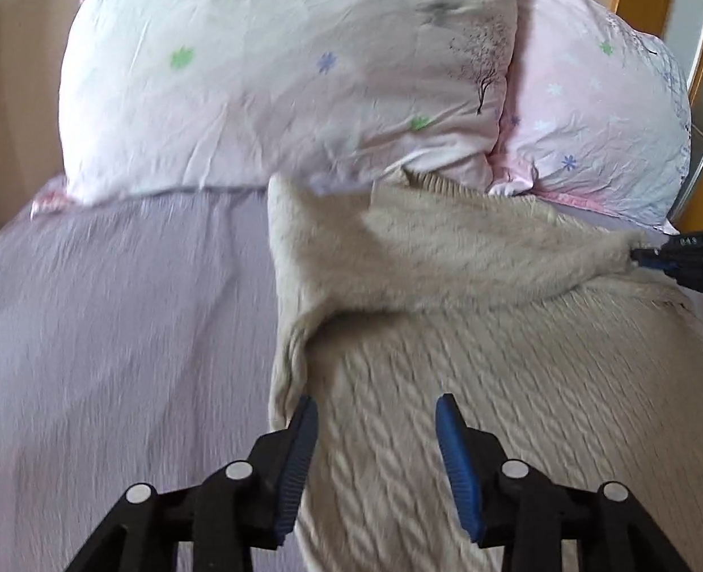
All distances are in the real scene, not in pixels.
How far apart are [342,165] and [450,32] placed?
0.645ft

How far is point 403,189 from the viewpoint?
1.178 ft

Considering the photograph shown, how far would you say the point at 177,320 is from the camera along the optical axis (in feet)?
0.695

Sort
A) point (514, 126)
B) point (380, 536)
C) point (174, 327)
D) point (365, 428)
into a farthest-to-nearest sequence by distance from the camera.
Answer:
point (514, 126), point (174, 327), point (365, 428), point (380, 536)

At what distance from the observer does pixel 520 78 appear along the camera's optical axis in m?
0.376

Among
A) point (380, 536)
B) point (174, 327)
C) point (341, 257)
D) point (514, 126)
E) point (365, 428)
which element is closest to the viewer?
point (380, 536)

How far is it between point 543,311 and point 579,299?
58 millimetres

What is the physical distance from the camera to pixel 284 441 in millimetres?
88

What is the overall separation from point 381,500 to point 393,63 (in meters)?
0.360

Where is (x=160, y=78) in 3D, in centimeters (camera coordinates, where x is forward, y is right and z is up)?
(25.0, -18.3, 20.0)

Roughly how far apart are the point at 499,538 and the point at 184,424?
0.162 metres

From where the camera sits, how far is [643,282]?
316 mm

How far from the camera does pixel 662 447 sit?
158 mm

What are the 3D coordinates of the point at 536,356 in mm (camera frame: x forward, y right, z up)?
(215, 129, -47)

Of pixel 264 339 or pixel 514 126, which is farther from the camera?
pixel 514 126

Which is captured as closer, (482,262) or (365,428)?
(365,428)

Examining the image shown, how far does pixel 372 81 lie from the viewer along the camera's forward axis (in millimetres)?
300

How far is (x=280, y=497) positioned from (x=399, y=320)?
166mm

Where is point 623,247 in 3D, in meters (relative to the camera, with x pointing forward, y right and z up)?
(0.321, 0.320, 0.055)

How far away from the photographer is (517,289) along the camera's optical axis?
0.270 metres

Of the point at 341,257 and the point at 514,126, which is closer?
the point at 341,257

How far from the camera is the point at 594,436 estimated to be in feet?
0.553

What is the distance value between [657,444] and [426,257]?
24.5cm
